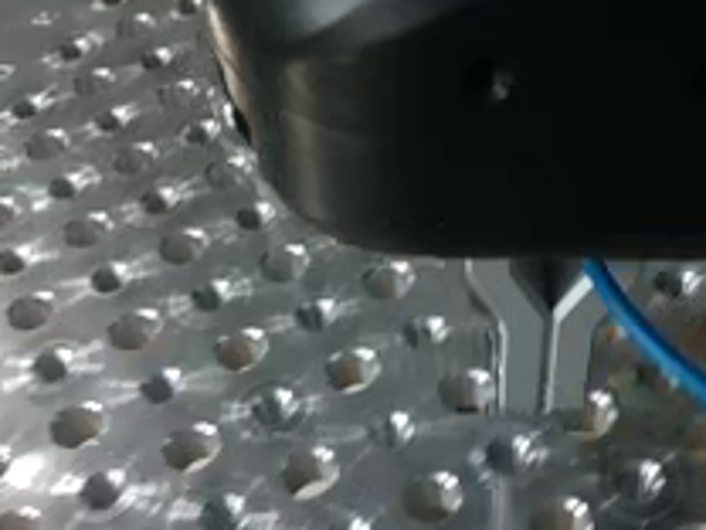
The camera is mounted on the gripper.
Question: Please report the distance between the lens and the point at x=184, y=208. Answer in a sentence.
Answer: The depth is 20.5 cm.

Question: Can you estimate how far the point at x=100, y=120 is from the point at x=39, y=511? Tell me briefly.
Answer: Approximately 9.2 cm.

Question: Determine the distance from the point at x=697, y=494 to the point at x=39, y=45. Answer in a sentence.
Answer: The distance is about 17.7 cm.

Question: camera to the point at x=100, y=120 distance pls
Answer in a sentence.
Answer: That's 22.7 cm.

Question: Depth to the point at x=39, y=511, please. Answer in a sentence.
Answer: That's 16.5 cm.

Question: What distance is the point at x=113, y=11 from the camera at? Tell me briefly.
Answer: Looks like 25.2 cm.

